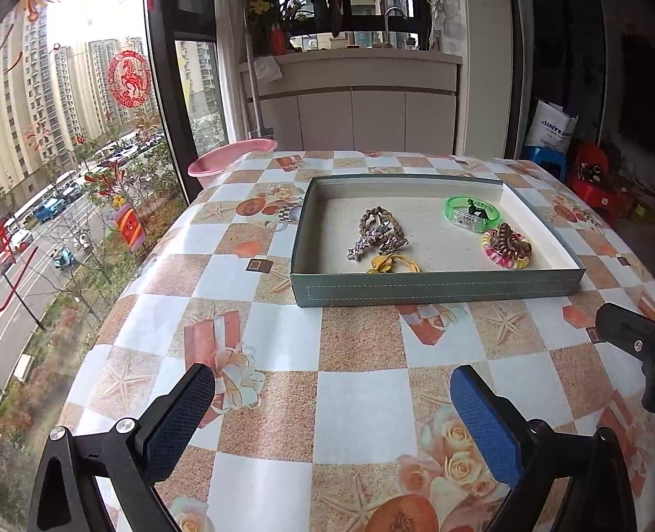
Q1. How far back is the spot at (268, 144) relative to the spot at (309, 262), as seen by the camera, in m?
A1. Roughly 0.849 meters.

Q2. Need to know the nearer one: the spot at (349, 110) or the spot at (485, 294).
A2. The spot at (485, 294) is closest.

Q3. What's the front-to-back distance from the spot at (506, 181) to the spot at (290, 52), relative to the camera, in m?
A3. by 0.833 meters

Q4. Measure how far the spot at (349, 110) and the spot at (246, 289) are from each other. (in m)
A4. Around 1.417 meters, point to point.

